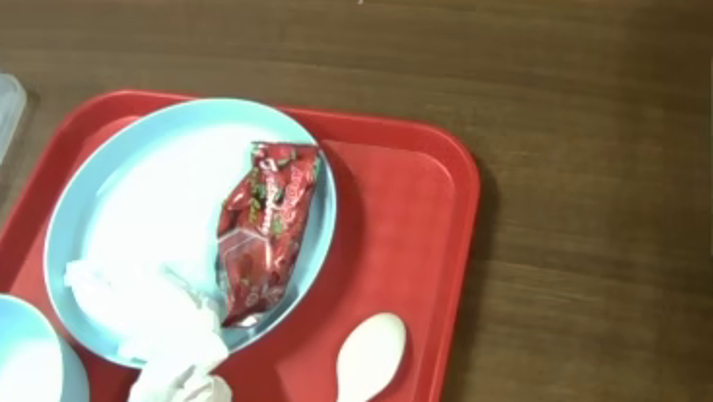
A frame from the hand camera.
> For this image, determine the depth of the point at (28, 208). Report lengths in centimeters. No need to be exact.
44 cm
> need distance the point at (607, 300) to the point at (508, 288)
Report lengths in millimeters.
56 mm
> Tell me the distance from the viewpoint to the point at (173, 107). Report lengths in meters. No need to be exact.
0.44 m
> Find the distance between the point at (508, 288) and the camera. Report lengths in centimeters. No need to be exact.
36 cm
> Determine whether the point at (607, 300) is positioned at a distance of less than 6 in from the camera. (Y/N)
N
